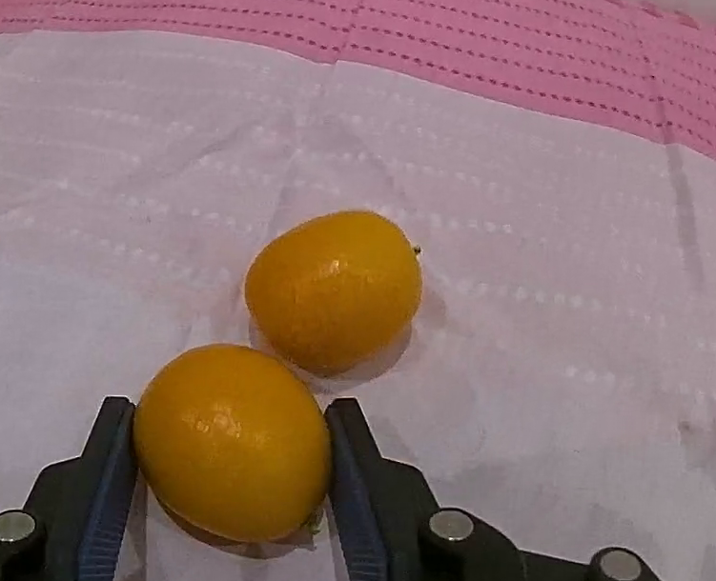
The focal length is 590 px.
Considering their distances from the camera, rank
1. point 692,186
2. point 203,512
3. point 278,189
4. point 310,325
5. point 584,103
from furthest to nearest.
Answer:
point 584,103 > point 692,186 > point 278,189 > point 310,325 > point 203,512

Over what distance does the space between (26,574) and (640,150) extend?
0.23m

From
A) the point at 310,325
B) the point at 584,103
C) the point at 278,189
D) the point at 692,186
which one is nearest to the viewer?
the point at 310,325

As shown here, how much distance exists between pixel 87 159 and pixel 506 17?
0.21 metres

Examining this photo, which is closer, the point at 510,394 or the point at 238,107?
the point at 510,394

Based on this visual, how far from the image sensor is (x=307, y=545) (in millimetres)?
115

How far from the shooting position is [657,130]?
8.54 inches

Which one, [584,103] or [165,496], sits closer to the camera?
[165,496]

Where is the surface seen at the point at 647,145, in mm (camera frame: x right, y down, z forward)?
(118, -55, 210)

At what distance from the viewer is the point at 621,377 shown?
5.72 inches

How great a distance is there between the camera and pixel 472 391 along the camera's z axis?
0.461ft

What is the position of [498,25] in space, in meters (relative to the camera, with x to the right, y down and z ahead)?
(0.072, -0.124, 0.257)

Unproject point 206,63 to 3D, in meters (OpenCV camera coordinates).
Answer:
(-0.059, -0.092, 0.219)

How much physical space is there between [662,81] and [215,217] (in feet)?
0.72

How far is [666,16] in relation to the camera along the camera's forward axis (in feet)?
0.94

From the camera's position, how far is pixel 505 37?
0.824ft

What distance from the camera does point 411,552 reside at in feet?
0.26

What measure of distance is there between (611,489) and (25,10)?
1.109ft

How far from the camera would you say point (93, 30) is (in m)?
0.24

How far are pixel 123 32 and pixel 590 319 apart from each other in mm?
224

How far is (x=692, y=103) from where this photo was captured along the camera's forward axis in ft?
0.77

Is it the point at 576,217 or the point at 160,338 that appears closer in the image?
the point at 160,338

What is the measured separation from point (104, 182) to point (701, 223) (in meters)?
0.21
